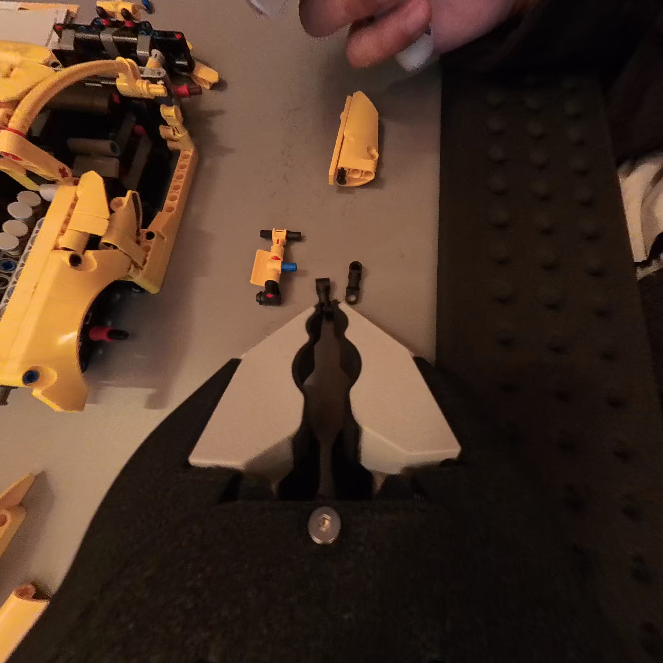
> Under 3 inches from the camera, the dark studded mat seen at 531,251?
no
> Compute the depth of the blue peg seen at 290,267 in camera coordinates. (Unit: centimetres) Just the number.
15
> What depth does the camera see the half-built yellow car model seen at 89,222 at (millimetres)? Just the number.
118
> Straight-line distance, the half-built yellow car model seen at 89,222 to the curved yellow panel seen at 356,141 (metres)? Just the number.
0.15
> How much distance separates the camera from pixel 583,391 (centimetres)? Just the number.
12
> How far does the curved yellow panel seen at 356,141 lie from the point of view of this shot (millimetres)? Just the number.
170
